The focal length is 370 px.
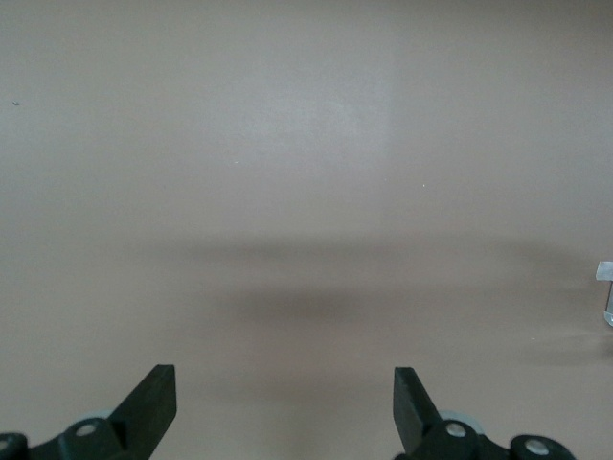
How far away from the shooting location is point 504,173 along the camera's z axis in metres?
0.549

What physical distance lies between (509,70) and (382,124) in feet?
0.640

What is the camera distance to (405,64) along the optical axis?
1.706ft

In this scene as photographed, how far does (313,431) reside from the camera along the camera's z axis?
609 millimetres

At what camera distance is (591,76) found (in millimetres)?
529

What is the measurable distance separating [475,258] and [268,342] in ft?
1.136

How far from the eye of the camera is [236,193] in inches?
21.41

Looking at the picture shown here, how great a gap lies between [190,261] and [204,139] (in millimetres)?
181

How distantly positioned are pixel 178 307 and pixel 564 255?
603 mm

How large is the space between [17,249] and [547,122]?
2.643 feet

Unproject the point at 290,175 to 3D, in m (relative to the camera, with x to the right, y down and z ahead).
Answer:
(-0.027, -0.085, 0.542)

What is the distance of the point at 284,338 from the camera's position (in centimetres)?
58.2

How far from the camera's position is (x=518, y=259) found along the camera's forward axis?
57.1cm

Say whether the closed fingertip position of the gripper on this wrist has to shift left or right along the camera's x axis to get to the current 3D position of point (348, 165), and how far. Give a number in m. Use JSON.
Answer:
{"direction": "right", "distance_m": 0.067}

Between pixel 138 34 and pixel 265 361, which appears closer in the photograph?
pixel 138 34

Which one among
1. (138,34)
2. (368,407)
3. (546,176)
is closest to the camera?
(138,34)

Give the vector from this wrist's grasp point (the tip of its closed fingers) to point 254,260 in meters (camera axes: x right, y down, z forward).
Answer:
(-0.073, -0.023, 0.396)

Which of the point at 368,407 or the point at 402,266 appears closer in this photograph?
the point at 402,266

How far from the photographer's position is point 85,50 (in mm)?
507

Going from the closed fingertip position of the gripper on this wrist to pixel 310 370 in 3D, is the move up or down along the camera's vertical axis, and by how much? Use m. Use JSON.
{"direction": "down", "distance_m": 0.155}

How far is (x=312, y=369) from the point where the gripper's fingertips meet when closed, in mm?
454

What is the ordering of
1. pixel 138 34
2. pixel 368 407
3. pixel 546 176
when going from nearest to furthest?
pixel 138 34 → pixel 546 176 → pixel 368 407

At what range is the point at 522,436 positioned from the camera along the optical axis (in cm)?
10.5

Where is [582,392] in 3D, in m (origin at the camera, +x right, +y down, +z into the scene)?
(0.453, 0.262, 0.610)

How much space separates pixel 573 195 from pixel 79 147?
0.732 m

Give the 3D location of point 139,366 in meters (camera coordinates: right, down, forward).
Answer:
(-0.269, 0.209, 0.583)
